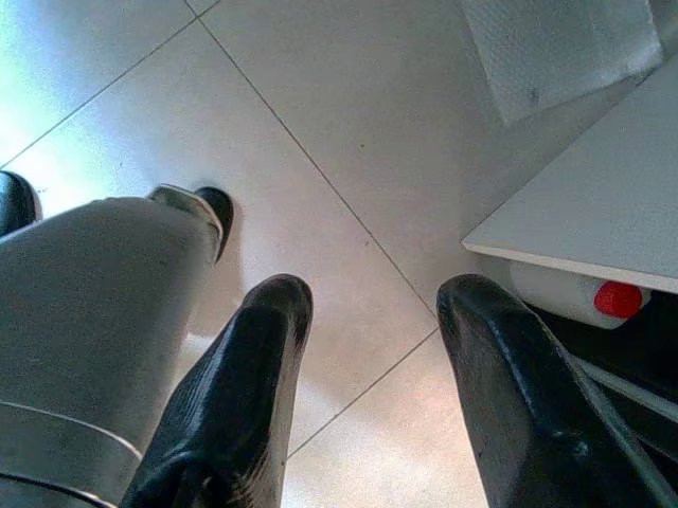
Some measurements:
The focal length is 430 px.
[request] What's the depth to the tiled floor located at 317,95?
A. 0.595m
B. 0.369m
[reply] A.
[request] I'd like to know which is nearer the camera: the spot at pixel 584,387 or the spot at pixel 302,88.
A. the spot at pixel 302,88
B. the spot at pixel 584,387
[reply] B.
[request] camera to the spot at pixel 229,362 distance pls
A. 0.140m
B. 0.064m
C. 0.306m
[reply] B.
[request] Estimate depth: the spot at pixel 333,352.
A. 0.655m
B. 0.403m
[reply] A.
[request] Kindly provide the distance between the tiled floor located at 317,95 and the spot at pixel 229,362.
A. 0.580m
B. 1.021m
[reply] A.
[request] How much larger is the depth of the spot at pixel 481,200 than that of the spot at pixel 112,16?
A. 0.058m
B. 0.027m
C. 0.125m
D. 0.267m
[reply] C.
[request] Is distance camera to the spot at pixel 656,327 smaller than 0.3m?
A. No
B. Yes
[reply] A.
